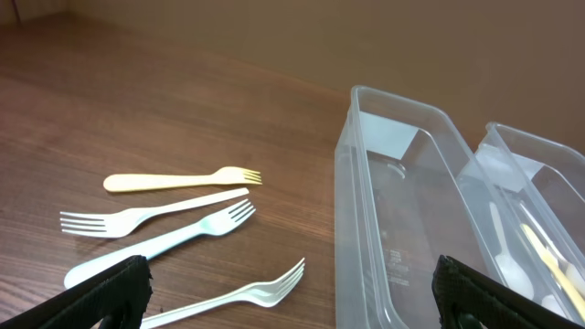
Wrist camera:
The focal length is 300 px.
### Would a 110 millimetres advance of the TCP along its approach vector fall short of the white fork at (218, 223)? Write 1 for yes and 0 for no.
1

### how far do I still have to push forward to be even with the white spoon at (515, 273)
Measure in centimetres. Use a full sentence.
To be level with the white spoon at (515, 273), the gripper must still advance 11 centimetres.

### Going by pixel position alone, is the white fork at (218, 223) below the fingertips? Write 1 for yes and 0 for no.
0.

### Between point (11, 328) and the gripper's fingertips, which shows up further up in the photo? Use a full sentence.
The gripper's fingertips are further up in the photo.

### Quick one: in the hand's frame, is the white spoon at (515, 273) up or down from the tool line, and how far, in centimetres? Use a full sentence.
The up/down move of the end effector in its own frame that lines it up with the white spoon at (515, 273) is 12 centimetres down.

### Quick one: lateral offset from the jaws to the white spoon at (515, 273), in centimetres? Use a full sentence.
The side-to-side move that centers the gripper on the white spoon at (515, 273) is 19 centimetres to the right.

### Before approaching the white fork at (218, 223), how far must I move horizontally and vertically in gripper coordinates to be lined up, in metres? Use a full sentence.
In the tool frame, pointing the fingers straight at the white fork at (218, 223) calls for a shift of 0.07 metres to the left and 0.10 metres down.

